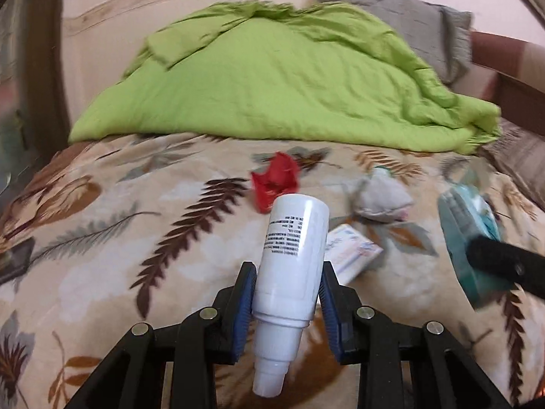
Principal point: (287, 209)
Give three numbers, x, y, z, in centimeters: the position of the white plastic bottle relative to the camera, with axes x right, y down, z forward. (0.2, 2.4, 9.8)
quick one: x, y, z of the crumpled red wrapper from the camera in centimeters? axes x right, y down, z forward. (-1.4, -3.1, 29.1)
